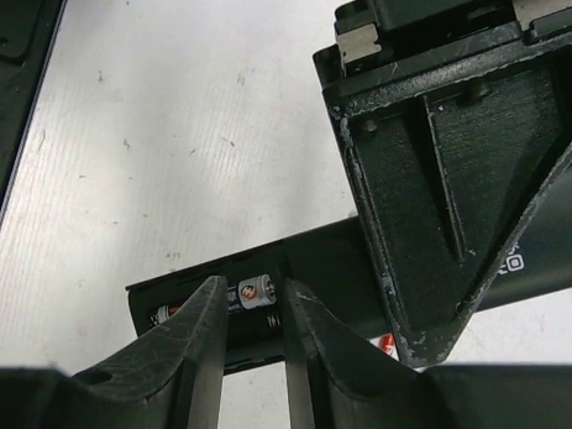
Looking at this photo, what's the depth of the point at 374,111?
=> about 12.7 centimeters
The point at 240,1 to the point at 251,338, how far?
=> about 32.0 centimeters
Assess if the point at 58,336 is at a larger distance from the camera than the point at 240,1.
=> nope
Checking: how far is the point at 398,319 from my camera right now?
=> about 14.3 centimeters
Find the difference in distance from the camera, the point at 290,331 versus the point at 88,391.
=> about 6.4 centimeters
How far away from the viewer does the point at 251,338 sit?
=> about 16.0 centimeters
How distant is the point at 290,331 from the point at 398,319?
=> about 5.3 centimeters
